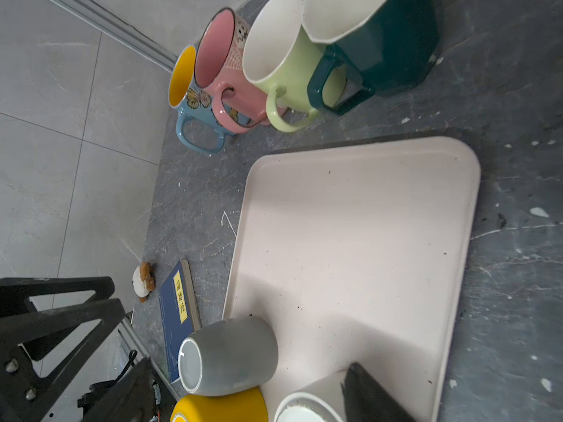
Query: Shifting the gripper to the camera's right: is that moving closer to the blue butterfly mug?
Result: No.
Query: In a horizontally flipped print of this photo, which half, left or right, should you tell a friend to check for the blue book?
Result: Right.
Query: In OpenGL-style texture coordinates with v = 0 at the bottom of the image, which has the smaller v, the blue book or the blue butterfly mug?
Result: The blue book.
